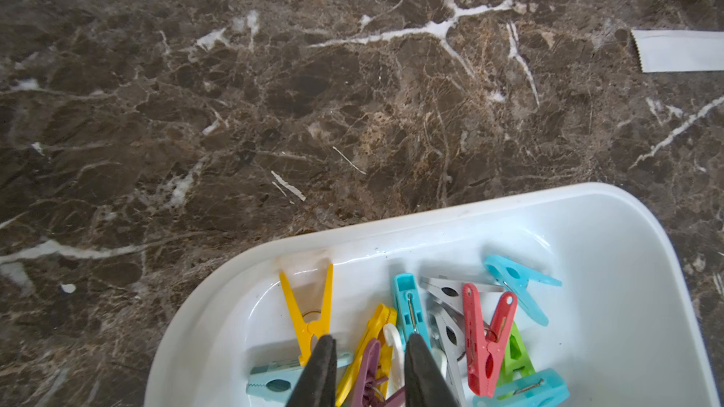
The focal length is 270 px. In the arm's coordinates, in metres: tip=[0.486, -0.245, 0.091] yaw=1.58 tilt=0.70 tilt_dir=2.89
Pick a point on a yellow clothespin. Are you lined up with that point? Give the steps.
Yellow clothespin: pixel (306, 331)
Going straight down, the gripper lands at: (343, 312)
Error right in the image ~ -0.021 m
Error up in the image ~ -0.005 m
Image right, in the arm's axes = (cos(yaw), sin(yaw)) = (cos(1.58), sin(1.58)) = (-0.009, 1.000)
Image up, in the arm's axes = (-sin(yaw), cos(yaw)) = (-1.000, -0.009)
Move = error right * image right + error up * image up = -0.021 * (-0.009, 1.000) + (-0.005) * (-1.000, -0.009) = (0.005, -0.021) m
Target = tip + move = (0.486, -0.245) + (0.005, -0.021) = (0.491, -0.266) m
Length of the move = sqrt(0.005**2 + (-0.021)**2) = 0.022 m
Lined up (within 0.02 m)? 0.022 >= 0.02, so no
